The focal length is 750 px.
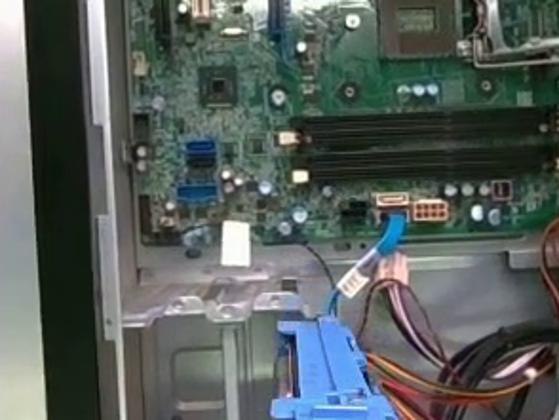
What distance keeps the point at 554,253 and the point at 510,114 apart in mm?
77

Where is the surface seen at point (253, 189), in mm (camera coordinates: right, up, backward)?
(-14, 11, -410)

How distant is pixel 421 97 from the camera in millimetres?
409

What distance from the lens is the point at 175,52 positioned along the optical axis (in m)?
0.409

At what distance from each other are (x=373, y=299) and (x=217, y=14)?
0.178 metres

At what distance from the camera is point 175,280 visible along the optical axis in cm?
41.7

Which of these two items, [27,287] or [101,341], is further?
[27,287]

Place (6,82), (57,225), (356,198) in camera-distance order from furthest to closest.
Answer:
1. (6,82)
2. (356,198)
3. (57,225)

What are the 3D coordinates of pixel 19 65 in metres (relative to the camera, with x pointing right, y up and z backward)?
(-0.149, 0.083, -0.430)

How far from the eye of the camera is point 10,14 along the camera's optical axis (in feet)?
1.409

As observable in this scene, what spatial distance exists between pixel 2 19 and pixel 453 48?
0.254m

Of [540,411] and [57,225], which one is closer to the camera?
[57,225]

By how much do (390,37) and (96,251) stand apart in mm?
219

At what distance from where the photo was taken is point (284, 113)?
1.344 ft

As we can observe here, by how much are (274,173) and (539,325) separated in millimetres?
156

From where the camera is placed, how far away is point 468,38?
0.407 m

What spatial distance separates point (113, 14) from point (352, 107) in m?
0.135

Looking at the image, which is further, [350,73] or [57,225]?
[350,73]

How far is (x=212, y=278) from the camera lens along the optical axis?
406 millimetres

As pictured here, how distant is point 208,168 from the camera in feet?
1.341

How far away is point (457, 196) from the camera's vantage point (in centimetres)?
40.9

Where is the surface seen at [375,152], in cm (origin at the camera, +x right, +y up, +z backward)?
(5.1, 3.0, -40.5)

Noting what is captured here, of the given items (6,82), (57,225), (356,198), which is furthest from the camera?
(6,82)
